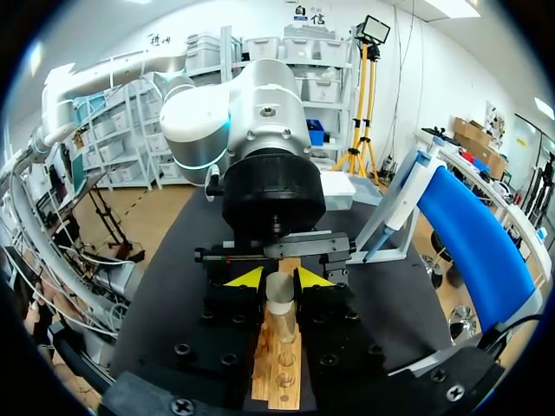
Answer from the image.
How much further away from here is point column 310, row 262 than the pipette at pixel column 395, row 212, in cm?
~16.5 centimeters

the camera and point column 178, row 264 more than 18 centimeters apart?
Yes

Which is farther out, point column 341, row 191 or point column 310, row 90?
Point column 310, row 90

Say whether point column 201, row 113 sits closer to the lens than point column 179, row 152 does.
Yes

